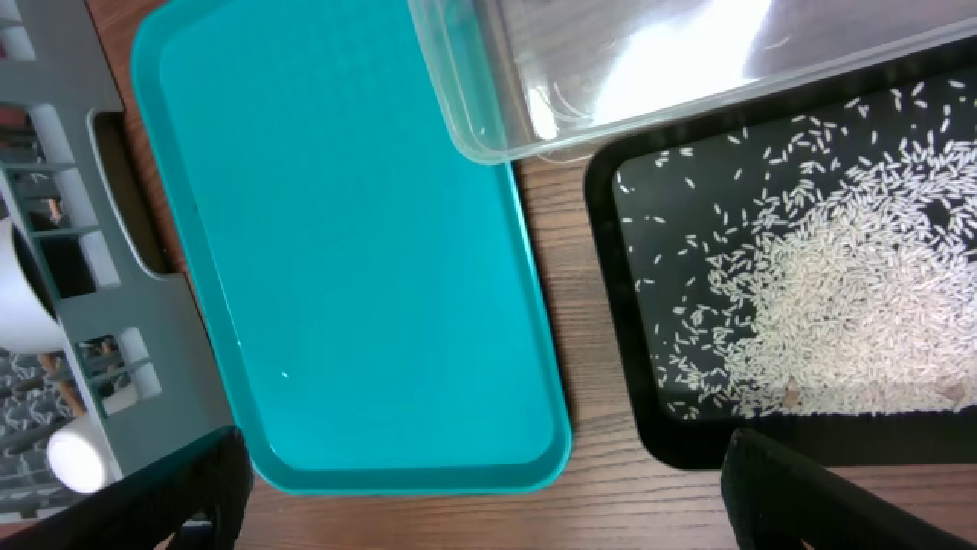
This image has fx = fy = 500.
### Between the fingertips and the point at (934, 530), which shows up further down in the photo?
The point at (934, 530)

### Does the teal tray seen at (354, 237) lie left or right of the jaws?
Left

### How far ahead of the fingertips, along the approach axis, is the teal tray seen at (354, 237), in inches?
10.9 in

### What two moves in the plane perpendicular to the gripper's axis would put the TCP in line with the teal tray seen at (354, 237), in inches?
3.9 in left, then 2.3 in down

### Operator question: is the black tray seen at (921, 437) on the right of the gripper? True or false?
True

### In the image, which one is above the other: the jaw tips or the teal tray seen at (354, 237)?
The teal tray seen at (354, 237)

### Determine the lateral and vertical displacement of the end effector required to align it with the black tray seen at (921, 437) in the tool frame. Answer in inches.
8.9 in right, then 4.4 in down

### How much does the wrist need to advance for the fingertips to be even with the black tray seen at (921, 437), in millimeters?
126 mm

